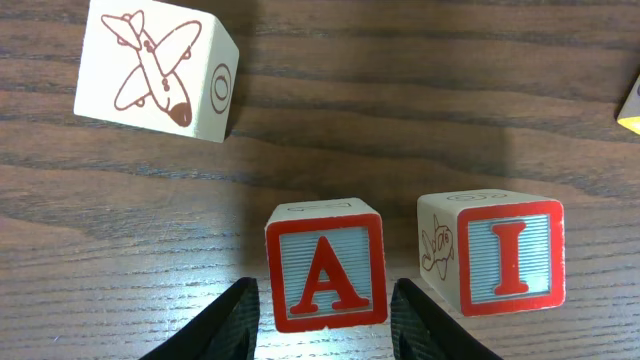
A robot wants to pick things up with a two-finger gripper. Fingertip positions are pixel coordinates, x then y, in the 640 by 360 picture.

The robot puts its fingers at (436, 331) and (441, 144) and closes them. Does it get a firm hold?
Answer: Yes

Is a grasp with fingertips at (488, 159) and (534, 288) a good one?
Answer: Yes

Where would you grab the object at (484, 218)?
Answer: [[452, 328], [481, 140]]

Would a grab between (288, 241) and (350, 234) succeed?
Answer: No

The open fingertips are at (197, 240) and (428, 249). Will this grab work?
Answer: No

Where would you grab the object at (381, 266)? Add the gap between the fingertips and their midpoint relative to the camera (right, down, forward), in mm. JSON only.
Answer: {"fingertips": [[241, 250], [398, 240]], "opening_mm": 50, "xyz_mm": [0, 21, 104]}

